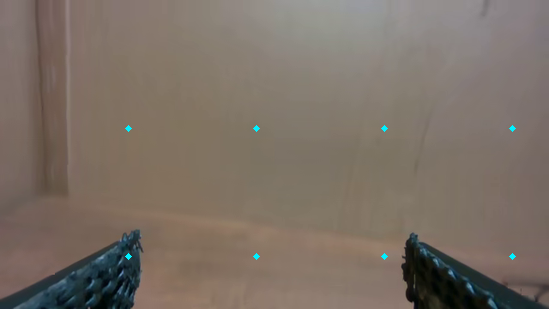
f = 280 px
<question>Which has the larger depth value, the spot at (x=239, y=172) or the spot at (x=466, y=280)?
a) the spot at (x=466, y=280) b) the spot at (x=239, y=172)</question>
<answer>b</answer>
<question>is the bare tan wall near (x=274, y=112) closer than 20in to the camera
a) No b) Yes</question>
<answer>a</answer>
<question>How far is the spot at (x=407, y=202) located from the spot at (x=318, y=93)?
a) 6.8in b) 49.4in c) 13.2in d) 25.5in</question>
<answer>c</answer>
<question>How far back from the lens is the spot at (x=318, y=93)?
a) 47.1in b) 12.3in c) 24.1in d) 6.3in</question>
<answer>c</answer>
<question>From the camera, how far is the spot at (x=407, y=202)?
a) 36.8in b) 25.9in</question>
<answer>b</answer>
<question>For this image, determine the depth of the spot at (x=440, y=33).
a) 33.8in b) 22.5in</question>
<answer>b</answer>
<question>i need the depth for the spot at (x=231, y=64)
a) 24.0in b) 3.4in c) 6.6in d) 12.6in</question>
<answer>a</answer>
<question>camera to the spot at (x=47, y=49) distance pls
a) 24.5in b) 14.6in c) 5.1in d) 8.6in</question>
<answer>a</answer>
